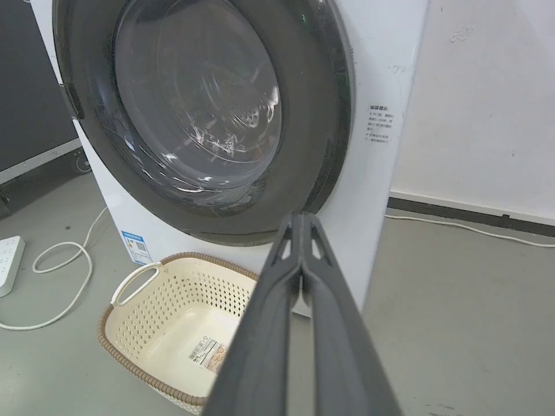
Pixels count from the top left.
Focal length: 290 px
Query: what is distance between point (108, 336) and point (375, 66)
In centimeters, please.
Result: approx. 57.2 centimeters
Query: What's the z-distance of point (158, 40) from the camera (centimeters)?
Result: approx. 43.9 centimeters
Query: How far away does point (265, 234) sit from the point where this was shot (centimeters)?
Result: approx. 46.7 centimeters
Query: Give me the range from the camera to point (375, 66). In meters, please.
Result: approx. 0.311 meters
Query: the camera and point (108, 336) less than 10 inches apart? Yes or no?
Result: no
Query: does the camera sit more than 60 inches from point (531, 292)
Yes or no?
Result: no
